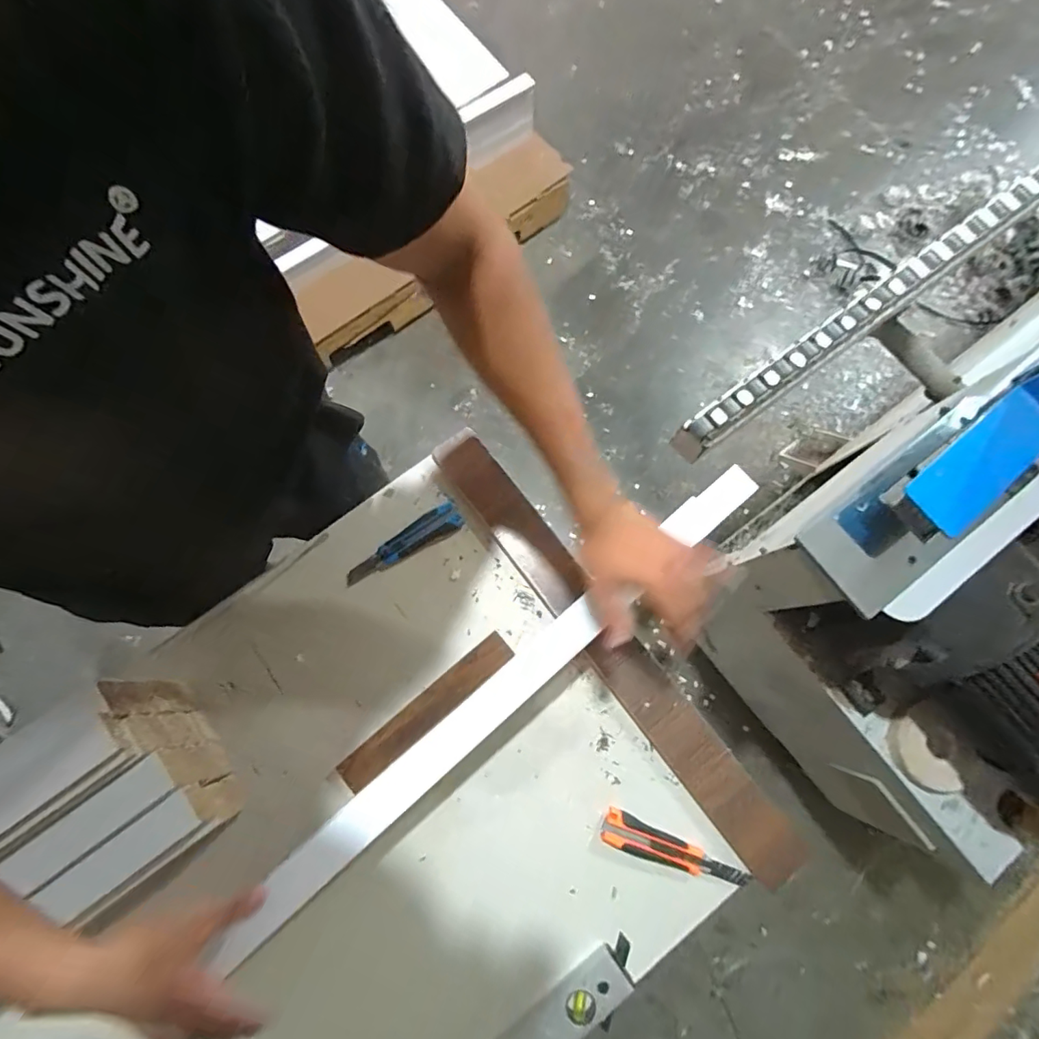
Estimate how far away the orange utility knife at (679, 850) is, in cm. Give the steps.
Edges: (603, 816), (742, 886)
Real size across the line of sight ≈ 19.4 cm
Apparent size = √((742 - 603)² + (886 - 816)²) = 156 px
Focal length ≈ 510 px
Distance from the camera = focal length × real size / apparent size = 510 × 19.4 / 156 = 63.4 cm
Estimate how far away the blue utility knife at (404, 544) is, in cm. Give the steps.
Edges: (346, 579), (459, 511)
Real size across the line of sight ≈ 18.7 cm
Apparent size = √((459 - 346)² + (579 - 511)²) = 132 px
Distance from the camera = focal length × real size / apparent size = 510 × 18.7 / 132 = 72.2 cm
